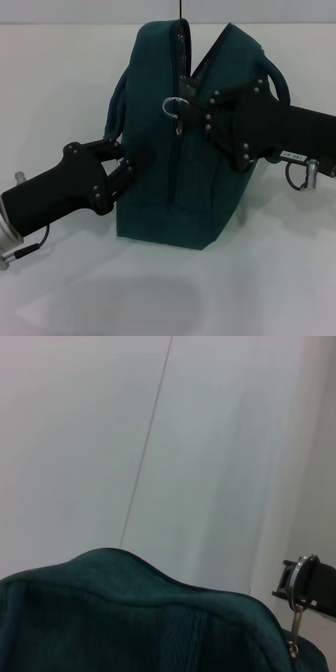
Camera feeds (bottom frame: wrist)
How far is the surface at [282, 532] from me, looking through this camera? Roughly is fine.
138 centimetres
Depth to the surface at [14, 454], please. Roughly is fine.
48 centimetres
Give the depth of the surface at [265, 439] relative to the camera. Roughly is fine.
111 centimetres
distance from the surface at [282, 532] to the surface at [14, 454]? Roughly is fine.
106 centimetres
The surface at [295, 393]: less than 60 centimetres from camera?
no
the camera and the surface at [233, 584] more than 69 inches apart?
no
